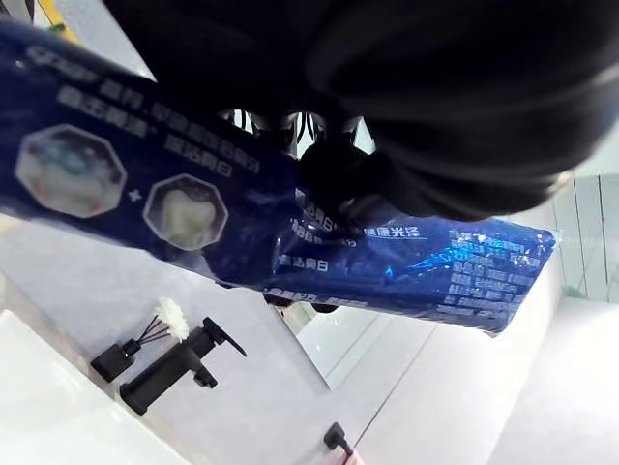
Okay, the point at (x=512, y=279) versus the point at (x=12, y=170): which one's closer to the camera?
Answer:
The point at (x=12, y=170).
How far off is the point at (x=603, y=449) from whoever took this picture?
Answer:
112.1 centimetres.
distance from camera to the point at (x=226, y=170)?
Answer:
9.1 centimetres.
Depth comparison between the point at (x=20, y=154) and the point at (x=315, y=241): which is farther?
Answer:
The point at (x=315, y=241).
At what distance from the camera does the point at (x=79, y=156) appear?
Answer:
7.2 centimetres.
